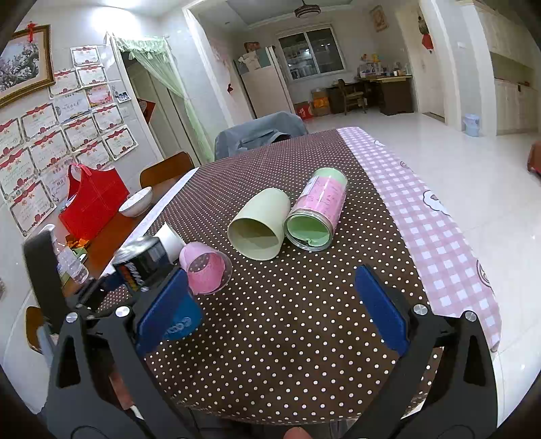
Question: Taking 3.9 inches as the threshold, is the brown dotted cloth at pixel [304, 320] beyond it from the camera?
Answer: Yes.

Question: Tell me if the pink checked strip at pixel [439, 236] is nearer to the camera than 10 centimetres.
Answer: No.

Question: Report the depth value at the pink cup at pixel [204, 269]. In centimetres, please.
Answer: Maybe 26.4 centimetres.

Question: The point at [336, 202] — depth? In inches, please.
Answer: It's 11.1 inches away.

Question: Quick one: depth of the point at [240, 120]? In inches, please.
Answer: Somewhere near 107.8 inches.

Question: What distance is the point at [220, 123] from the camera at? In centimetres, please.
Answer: 230.1 centimetres or so.

